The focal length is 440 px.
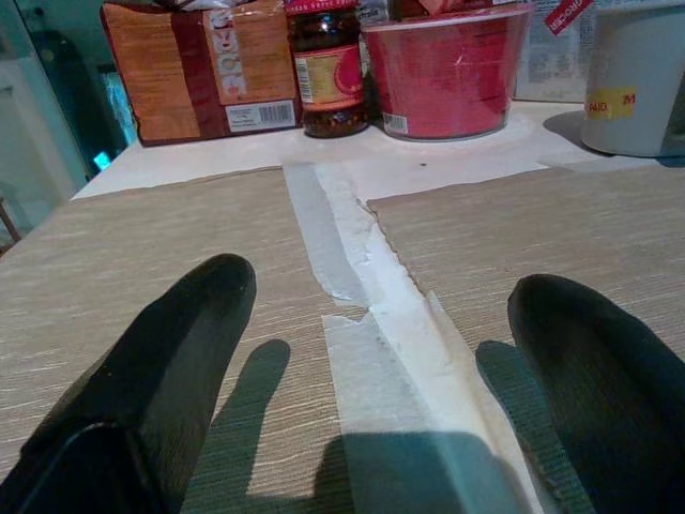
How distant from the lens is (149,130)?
422 mm

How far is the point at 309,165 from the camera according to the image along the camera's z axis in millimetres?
326

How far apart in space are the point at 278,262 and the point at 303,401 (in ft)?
0.280

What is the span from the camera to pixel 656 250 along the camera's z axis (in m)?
0.172

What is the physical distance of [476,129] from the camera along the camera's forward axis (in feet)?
1.090

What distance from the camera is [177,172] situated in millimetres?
348

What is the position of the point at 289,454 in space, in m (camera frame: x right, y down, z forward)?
(-0.015, 0.052, 0.114)

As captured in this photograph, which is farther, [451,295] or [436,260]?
[436,260]

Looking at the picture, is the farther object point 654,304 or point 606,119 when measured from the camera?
point 606,119

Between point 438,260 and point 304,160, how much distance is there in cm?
18.6

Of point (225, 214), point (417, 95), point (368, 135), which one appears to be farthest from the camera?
point (368, 135)

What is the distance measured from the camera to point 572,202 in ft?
0.714

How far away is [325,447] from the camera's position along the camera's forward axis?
0.115 m

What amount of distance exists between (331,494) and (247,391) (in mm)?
44

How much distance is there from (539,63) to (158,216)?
345 mm

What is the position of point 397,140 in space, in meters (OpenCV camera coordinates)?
(0.042, -0.096, 0.358)

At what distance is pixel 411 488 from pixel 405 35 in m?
0.289

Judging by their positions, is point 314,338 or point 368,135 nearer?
point 314,338

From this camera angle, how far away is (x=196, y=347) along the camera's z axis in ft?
0.248

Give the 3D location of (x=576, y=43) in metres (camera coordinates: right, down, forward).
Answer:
(0.191, -0.177, 0.356)

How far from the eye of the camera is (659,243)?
0.576ft

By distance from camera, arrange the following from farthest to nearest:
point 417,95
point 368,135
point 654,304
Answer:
point 368,135
point 417,95
point 654,304

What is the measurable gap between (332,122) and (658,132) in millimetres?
236
